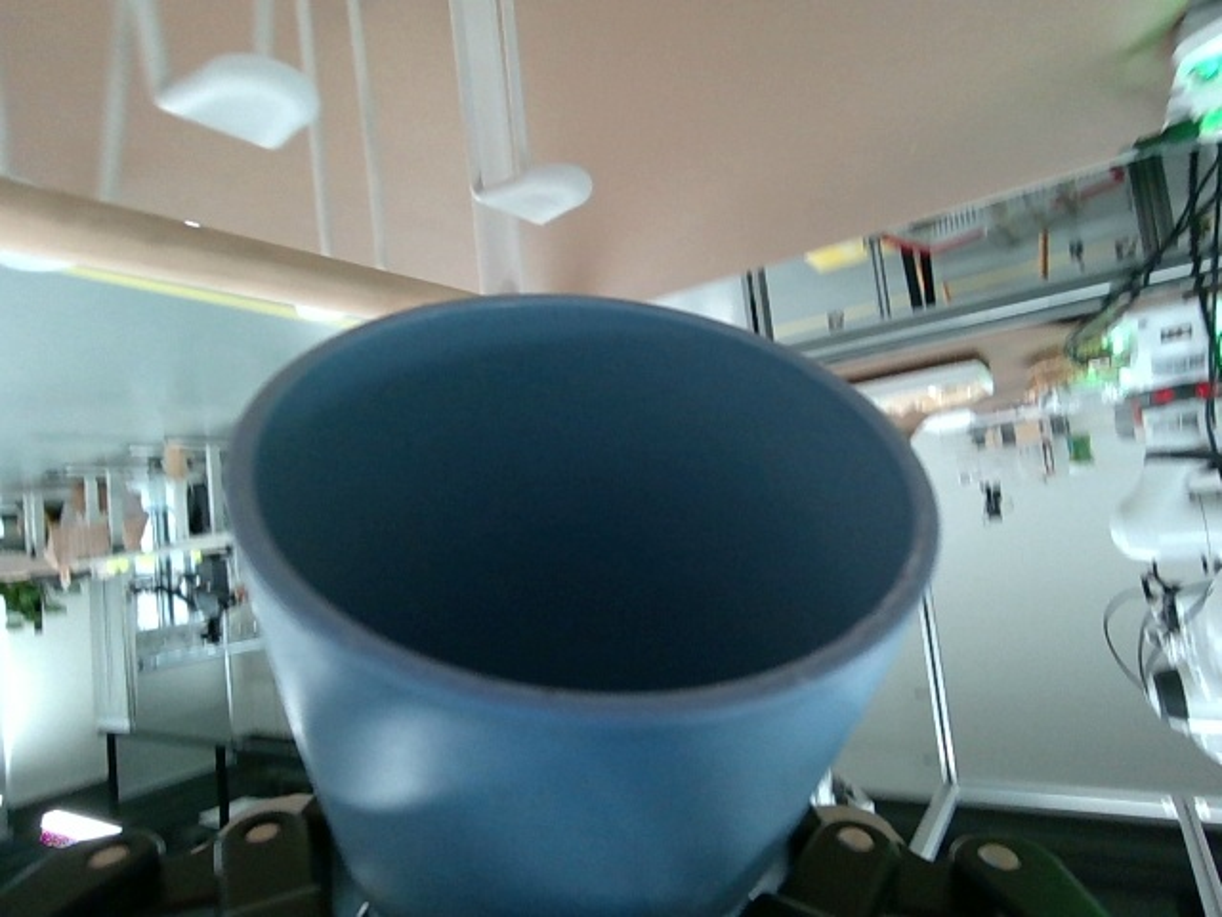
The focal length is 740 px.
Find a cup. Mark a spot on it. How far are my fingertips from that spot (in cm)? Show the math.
Where the fingertips would meet: at (570, 746), depth ~ 16.4 cm
Cup: at (573, 574), depth ~ 13.3 cm
Forward = object depth - fingertip depth = 13.3 - 16.4 = -3.1 cm
Right of the fingertips ~ 0.3 cm
Down from the fingertips ~ -4.3 cm
Total distance = sqrt(forward**2 + right**2 + down**2) = sqrt((-3.1)**2 + 0.3**2 + (-4.3)**2) = 5.3 cm
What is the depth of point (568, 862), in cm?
7.2
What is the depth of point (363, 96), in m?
0.372
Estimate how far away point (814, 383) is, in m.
0.103
